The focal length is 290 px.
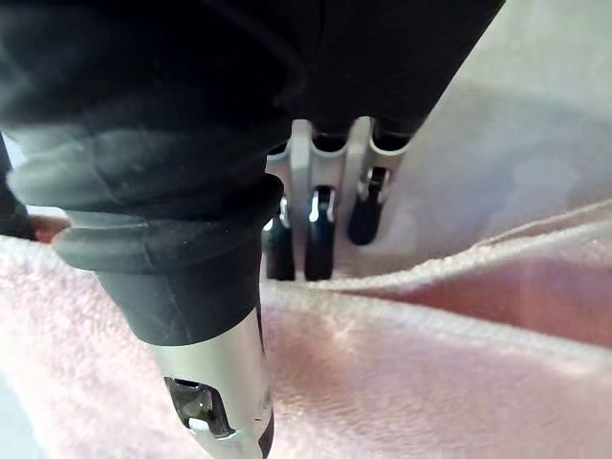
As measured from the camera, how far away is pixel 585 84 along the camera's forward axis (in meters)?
0.133

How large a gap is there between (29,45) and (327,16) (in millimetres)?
47

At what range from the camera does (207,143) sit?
0.165 ft

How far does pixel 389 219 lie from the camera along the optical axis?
0.137 metres

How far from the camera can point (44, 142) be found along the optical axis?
47 millimetres

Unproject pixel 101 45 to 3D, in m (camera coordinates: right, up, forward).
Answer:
(-0.026, 0.026, 0.038)

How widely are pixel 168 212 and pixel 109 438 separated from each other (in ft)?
0.425

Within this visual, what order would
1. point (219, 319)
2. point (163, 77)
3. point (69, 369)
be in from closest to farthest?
point (163, 77), point (219, 319), point (69, 369)

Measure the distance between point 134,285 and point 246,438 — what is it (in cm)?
6.0

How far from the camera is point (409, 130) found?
9.6 centimetres

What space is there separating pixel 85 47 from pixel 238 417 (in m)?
0.088

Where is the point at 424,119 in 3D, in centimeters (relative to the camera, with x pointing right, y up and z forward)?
(3.9, 3.8, 9.1)

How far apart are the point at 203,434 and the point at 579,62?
0.216 m

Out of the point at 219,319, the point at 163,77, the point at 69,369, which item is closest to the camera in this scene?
the point at 163,77

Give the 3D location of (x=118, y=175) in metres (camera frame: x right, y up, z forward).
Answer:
(-0.030, 0.011, 0.048)

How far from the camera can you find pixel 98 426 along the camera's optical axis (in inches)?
4.95

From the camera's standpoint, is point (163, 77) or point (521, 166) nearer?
point (163, 77)

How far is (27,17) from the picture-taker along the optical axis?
0.114 feet

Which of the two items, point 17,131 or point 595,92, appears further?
point 595,92

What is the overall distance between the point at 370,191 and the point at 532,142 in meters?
0.085

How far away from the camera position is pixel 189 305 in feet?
0.205

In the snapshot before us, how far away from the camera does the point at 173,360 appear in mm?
69

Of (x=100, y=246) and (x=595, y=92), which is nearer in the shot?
(x=100, y=246)
